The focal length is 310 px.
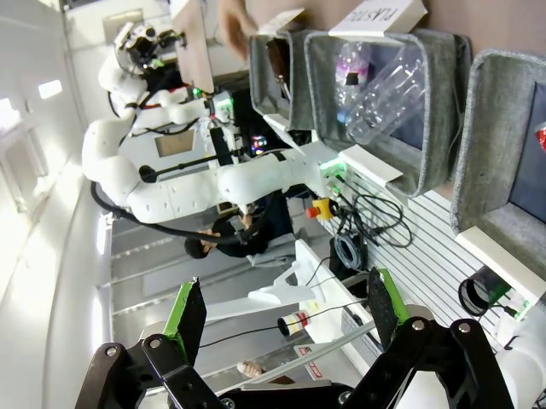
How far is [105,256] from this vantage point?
11.557 feet

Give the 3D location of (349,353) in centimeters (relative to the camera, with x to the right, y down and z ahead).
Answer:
(29.3, 54.6, 108.0)

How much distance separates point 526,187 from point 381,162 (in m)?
0.244

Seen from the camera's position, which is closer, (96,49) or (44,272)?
(44,272)

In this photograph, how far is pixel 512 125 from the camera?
0.907 feet

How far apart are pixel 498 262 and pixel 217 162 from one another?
1.870 m

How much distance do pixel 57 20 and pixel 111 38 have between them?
1.036m

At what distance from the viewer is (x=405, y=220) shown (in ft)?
2.511

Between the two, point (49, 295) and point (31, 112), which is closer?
point (49, 295)

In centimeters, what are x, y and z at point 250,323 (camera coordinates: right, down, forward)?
(-22.9, 116.9, 306.8)

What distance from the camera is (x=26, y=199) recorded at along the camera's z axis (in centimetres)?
212.7

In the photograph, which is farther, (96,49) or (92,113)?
(92,113)

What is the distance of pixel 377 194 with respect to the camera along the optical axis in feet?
2.718

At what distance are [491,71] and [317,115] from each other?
0.367m

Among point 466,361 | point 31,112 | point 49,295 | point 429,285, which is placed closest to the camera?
point 466,361

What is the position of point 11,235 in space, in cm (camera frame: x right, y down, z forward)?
(-197.3, 19.2, 175.0)

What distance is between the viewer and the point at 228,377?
98.95 inches

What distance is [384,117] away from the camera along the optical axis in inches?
18.77

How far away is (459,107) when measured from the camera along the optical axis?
0.337m

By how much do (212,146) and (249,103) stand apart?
0.377m

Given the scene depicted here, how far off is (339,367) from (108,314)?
2.752 m

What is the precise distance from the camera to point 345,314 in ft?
3.253

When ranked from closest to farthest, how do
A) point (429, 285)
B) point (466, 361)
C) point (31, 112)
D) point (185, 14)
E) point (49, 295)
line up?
point (466, 361), point (429, 285), point (185, 14), point (49, 295), point (31, 112)
